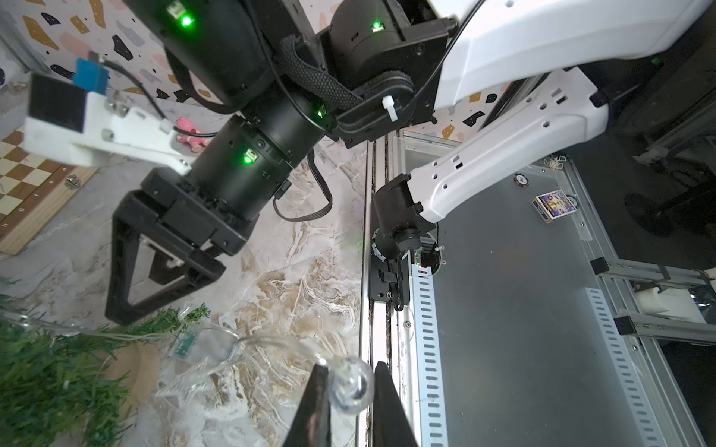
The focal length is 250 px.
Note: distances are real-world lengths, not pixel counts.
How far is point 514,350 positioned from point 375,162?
43.2 cm

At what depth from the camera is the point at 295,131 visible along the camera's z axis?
17.1 cm

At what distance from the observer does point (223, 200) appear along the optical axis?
6.71 inches

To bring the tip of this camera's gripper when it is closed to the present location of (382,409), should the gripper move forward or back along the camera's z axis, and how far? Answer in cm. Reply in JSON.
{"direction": "back", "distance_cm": 2.7}

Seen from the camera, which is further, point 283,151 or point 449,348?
point 449,348

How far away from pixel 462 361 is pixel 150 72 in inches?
31.55

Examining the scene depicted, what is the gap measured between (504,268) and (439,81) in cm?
44.7

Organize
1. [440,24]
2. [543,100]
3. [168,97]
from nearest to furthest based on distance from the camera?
1. [440,24]
2. [543,100]
3. [168,97]

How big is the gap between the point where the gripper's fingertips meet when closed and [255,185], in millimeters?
133

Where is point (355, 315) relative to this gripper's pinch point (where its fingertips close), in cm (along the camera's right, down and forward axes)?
(0.3, 7.6, 31.1)

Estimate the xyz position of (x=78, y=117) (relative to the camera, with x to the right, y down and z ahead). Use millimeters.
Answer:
(-162, -64, 148)

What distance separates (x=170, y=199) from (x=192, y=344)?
27.9cm

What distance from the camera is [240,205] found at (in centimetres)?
17.6

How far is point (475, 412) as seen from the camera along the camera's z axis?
374mm

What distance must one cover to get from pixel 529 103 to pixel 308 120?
24.8 cm

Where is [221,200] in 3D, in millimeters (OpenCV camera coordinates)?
(-90, -20, 170)

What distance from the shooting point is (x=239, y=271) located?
0.402 m

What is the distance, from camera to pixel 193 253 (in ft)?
0.516

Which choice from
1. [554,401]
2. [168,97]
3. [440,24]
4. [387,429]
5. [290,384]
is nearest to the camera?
[387,429]

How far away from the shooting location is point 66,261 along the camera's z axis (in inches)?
14.27

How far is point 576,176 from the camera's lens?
695mm

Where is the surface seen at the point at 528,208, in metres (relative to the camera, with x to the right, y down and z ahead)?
(0.419, -0.054, 0.602)

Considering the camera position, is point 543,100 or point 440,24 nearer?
point 440,24

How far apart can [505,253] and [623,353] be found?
26.1cm

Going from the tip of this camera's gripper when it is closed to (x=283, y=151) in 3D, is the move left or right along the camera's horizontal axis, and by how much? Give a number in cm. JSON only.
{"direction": "left", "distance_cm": 4.9}

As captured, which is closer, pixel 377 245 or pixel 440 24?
pixel 440 24

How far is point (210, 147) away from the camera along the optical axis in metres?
0.173
